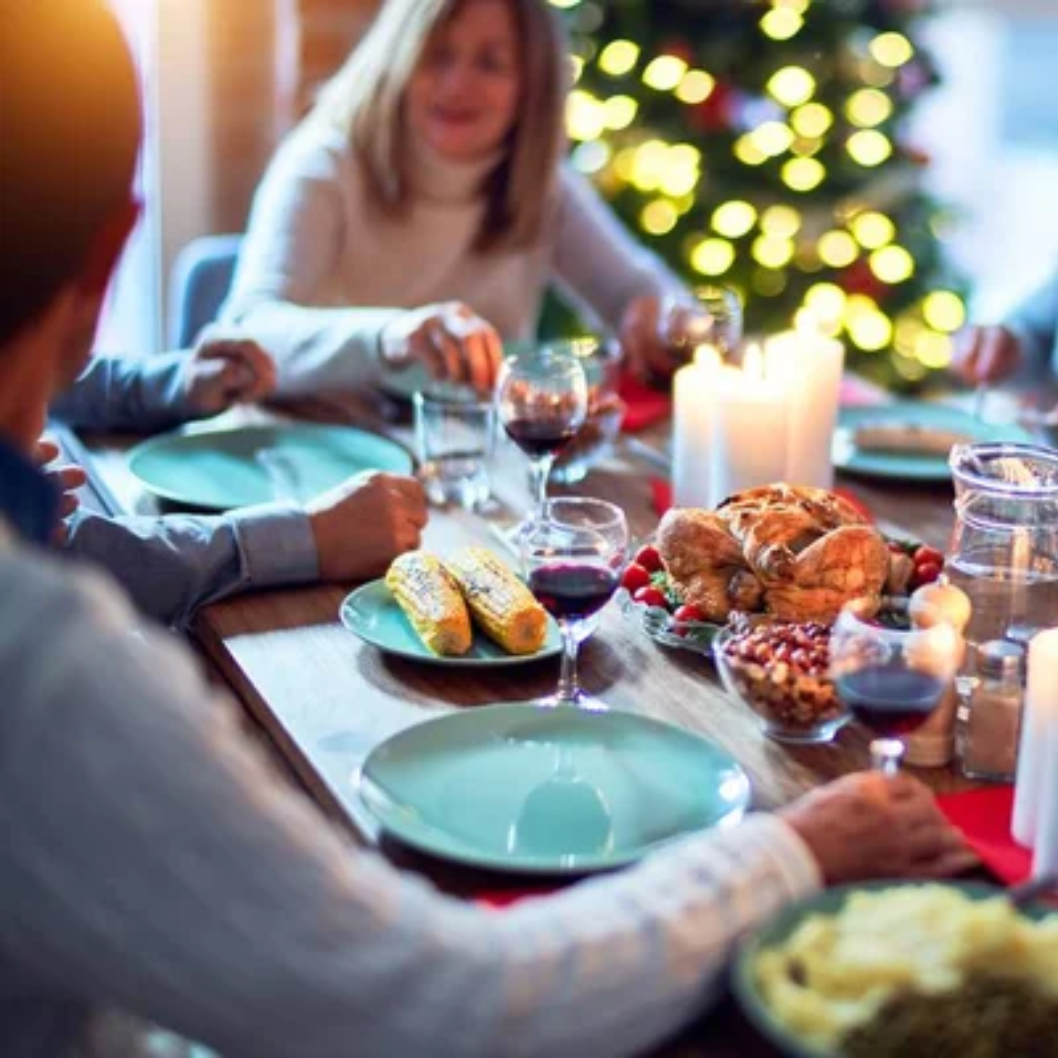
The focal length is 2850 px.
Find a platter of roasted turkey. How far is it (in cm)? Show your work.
Location: (768, 564)
Opposite edges: (622, 583), (935, 548)
Span in pixels = √((935 − 622)² + (583 − 548)²) = 315 px
Physical span ≈ 23.7 cm
Distance = focal length × physical span / span in pixels = 2850 × 23.7 / 315 = 214.4 cm
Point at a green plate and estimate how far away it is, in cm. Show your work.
Location: (548, 786)
Opposite edges: (358, 786), (747, 789)
Span in pixels = √((747 − 358)² + (789 − 786)²) = 389 px
Physical span ≈ 25.7 cm
Distance = focal length × physical span / span in pixels = 2850 × 25.7 / 389 = 188.3 cm
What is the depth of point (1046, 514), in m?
2.109
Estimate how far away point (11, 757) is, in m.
1.447
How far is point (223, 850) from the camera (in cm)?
146.7
